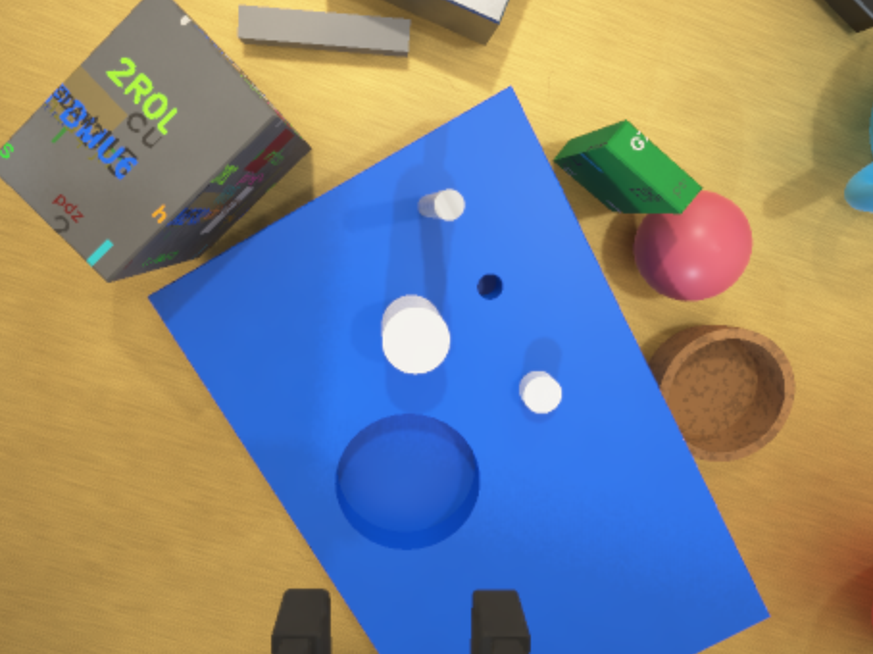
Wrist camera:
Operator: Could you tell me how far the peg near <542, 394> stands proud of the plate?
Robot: 0.008 m.
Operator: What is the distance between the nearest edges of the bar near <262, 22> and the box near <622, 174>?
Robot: 0.071 m.
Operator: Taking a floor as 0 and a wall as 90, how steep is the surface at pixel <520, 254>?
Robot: 0°.
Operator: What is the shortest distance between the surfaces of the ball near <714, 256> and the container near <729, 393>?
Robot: 0.014 m.
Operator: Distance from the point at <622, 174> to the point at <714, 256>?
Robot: 0.051 m.
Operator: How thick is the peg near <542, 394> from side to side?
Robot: 0.012 m.
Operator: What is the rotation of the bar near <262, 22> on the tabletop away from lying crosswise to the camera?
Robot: 5°.
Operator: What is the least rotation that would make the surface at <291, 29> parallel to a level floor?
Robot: 0°.
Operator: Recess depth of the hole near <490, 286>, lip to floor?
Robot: 0.014 m.
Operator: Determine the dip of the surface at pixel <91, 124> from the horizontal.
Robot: 0°.
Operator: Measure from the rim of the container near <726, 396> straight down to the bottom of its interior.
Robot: 0.018 m.
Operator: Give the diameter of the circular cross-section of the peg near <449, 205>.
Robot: 0.007 m.
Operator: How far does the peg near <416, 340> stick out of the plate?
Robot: 0.028 m.
